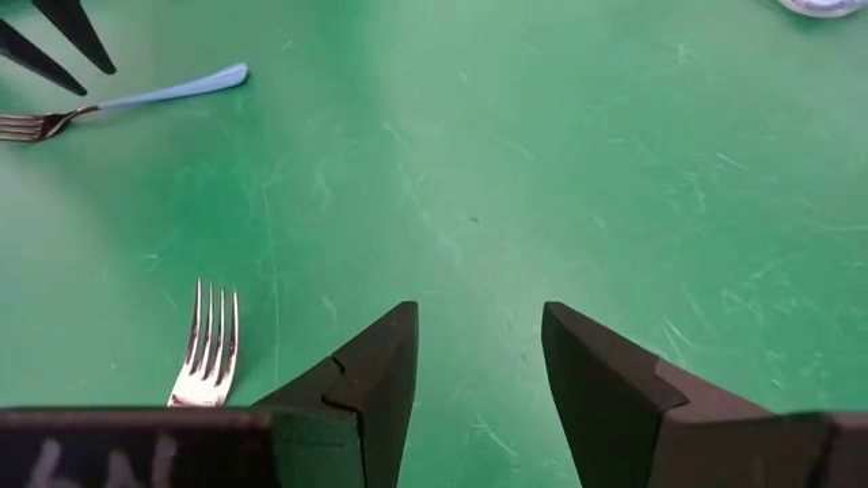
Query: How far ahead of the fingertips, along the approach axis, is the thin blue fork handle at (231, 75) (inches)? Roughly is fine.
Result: 8
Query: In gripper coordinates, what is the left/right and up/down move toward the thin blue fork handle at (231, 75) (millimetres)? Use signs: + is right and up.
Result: [-143, 60]
